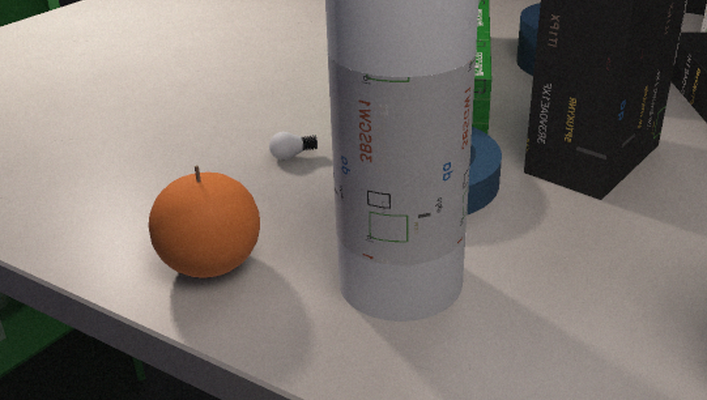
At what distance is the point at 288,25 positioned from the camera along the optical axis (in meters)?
0.870

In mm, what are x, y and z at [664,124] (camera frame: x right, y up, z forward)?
(268, 65, 633)

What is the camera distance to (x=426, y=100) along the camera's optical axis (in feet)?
1.182

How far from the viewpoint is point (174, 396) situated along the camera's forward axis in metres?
1.463

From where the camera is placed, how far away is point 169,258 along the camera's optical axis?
447 mm

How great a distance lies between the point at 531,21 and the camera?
722 millimetres

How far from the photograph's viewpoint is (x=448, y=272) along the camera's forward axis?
42.6cm

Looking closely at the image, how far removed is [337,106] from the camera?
1.254 ft

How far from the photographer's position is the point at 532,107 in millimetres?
539

